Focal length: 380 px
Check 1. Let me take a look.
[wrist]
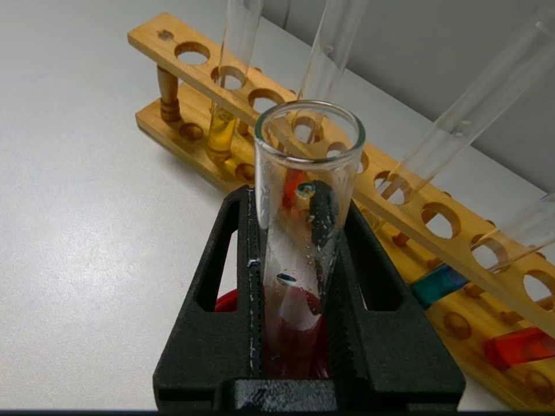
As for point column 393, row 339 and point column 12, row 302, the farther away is point column 12, row 302.
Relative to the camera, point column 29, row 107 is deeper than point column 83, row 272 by 6.0 cm.
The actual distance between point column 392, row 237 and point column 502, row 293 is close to 9.5 cm.
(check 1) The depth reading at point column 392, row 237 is 28.0 cm.
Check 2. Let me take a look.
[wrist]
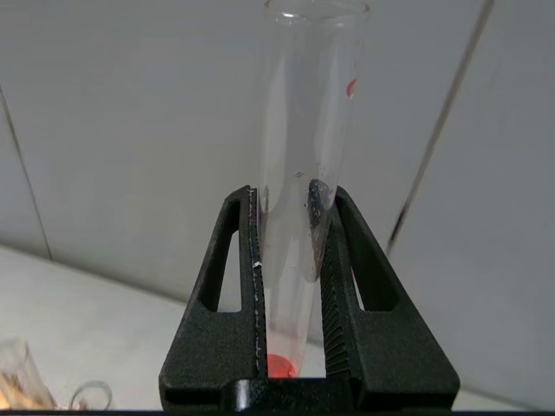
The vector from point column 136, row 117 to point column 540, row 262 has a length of 36.0 cm.
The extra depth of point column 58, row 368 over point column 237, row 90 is 6.5 cm.
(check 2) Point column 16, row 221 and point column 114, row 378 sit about 24.9 cm from each other.
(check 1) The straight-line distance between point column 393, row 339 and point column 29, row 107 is 32.4 cm.
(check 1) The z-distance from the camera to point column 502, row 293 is 19.1 cm.
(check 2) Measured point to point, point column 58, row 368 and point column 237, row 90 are 32.3 cm apart.
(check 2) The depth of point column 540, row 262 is 31.1 cm.
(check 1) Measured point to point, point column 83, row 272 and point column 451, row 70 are 35.5 cm apart.
